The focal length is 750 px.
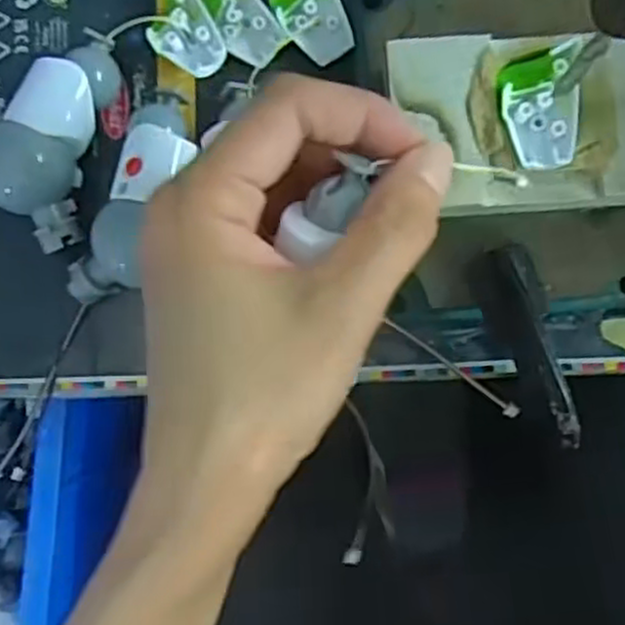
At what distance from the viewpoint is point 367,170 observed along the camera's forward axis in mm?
221

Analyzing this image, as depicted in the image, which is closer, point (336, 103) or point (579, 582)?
point (336, 103)

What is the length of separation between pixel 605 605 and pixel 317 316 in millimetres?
375

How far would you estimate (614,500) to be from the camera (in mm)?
474

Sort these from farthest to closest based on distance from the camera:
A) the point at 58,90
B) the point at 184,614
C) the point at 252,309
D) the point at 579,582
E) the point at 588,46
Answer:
1. the point at 579,582
2. the point at 58,90
3. the point at 588,46
4. the point at 184,614
5. the point at 252,309

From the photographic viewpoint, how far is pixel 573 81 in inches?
10.12

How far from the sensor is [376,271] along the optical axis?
0.667ft

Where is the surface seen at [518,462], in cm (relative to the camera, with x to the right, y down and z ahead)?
(13.5, 9.8, 48.9)

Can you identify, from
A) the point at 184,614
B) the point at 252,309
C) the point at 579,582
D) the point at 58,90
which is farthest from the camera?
the point at 579,582

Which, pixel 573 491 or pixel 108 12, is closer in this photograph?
pixel 108 12

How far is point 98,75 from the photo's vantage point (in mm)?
310

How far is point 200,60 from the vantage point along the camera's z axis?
30.2 cm

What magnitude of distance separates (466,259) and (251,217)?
11.0cm

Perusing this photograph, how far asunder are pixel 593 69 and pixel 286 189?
119mm

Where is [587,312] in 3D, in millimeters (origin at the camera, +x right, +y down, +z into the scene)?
(111, 0, 301)

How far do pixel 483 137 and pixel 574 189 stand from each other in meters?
0.037

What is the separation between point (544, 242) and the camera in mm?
289

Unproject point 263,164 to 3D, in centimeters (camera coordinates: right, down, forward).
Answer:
(-1.3, -4.1, 20.7)

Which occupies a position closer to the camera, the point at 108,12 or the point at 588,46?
the point at 588,46

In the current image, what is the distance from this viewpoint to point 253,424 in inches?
7.60

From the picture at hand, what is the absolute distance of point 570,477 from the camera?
1.574 feet

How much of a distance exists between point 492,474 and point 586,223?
249 millimetres
